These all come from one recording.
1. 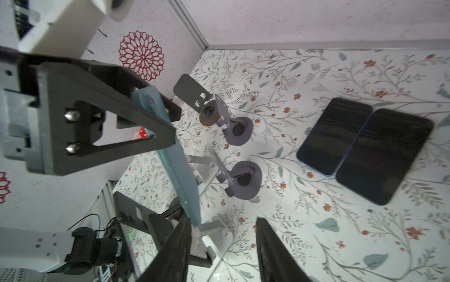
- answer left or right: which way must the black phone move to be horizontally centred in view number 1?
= left
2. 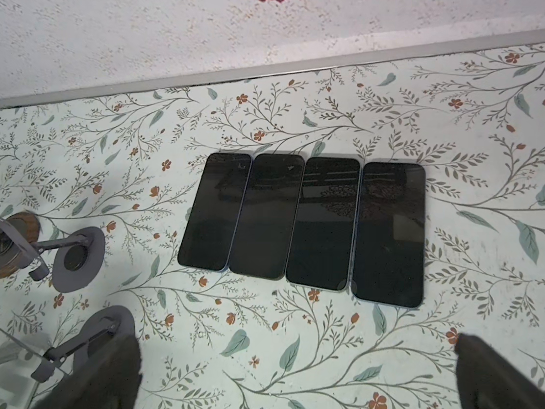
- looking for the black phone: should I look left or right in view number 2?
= right
